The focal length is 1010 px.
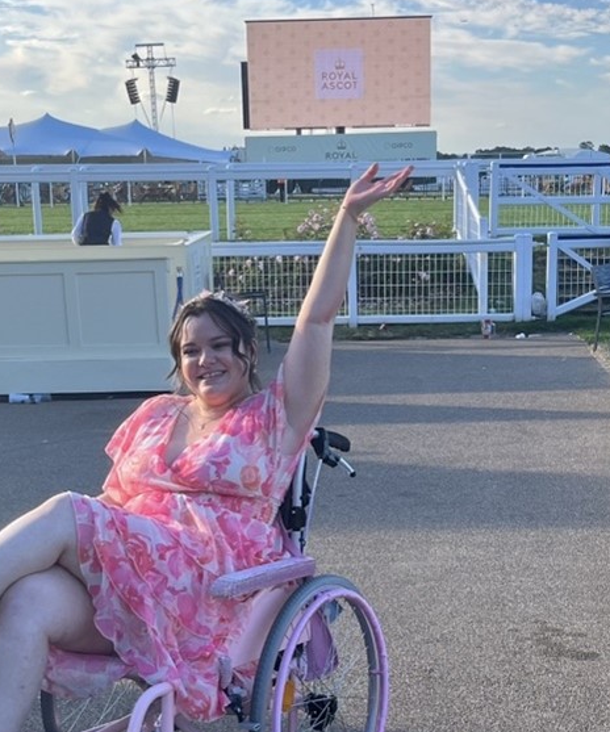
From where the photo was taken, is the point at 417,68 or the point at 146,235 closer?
the point at 146,235

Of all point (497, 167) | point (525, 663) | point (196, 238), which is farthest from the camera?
point (497, 167)

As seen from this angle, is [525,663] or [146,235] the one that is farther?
[146,235]

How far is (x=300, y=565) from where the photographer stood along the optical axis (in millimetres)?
2634

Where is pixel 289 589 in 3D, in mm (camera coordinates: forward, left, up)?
(2732, 41, -607)

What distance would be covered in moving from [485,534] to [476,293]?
7.30m

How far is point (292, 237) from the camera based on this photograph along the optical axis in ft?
56.3

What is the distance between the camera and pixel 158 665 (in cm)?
242

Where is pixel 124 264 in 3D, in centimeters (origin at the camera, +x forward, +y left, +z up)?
(814, 146, 82)

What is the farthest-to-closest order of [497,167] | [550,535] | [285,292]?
1. [497,167]
2. [285,292]
3. [550,535]

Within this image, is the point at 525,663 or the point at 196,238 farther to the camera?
the point at 196,238

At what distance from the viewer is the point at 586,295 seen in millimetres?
12210

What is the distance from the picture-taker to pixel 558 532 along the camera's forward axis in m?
4.93

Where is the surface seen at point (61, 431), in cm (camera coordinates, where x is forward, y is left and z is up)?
(719, 176, -47)

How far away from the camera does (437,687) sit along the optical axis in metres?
3.42

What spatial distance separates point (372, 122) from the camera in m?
45.4

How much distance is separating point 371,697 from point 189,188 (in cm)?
4759

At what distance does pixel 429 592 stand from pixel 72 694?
2.06 meters

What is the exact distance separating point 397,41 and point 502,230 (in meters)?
30.0

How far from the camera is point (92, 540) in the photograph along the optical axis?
243cm

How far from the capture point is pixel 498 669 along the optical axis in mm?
3543

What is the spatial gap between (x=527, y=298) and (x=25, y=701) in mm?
10315

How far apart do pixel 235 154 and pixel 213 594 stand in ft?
125
